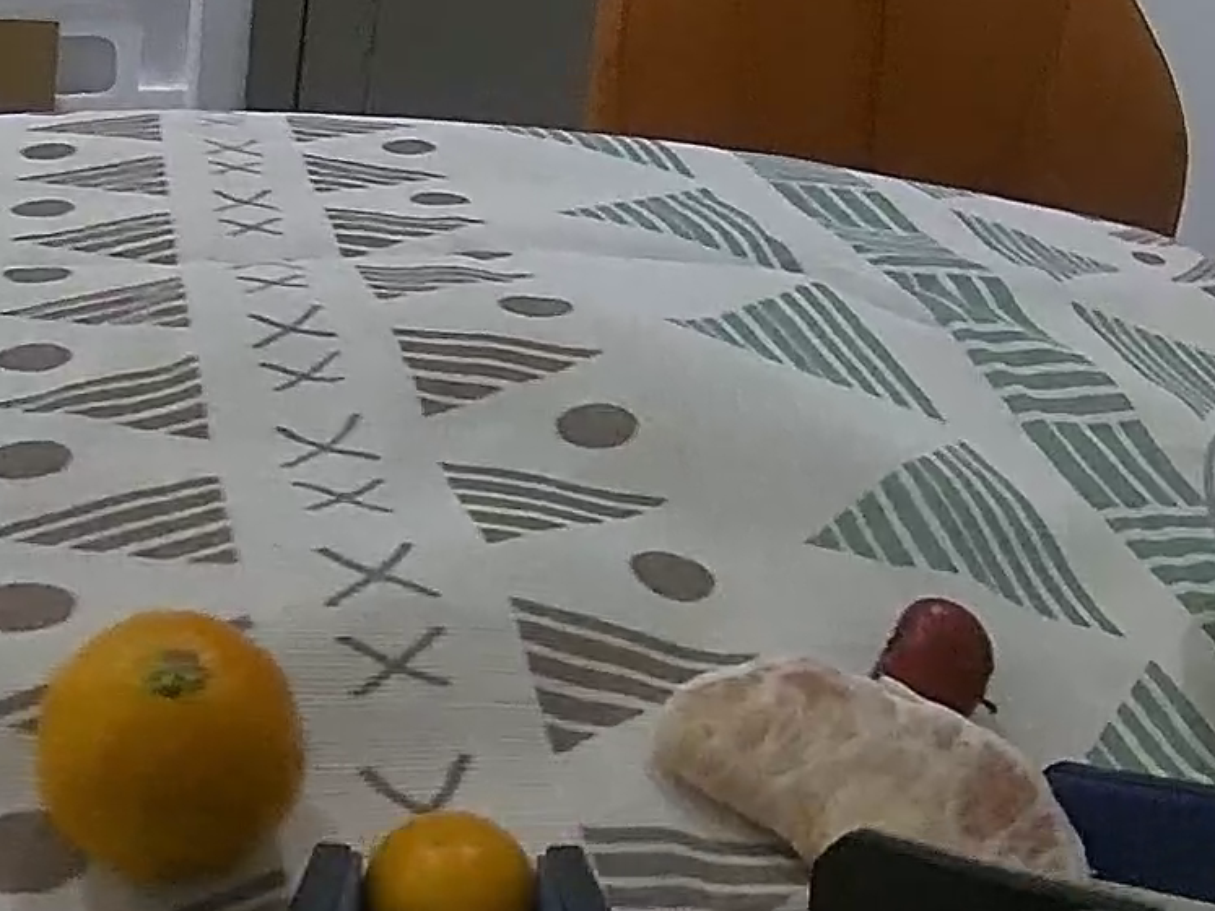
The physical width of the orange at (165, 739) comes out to 3.7 centimeters.
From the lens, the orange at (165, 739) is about 15.6 centimeters away.
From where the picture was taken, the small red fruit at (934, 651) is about 20.8 centimeters away.
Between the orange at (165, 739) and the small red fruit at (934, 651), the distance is 13.6 centimeters.
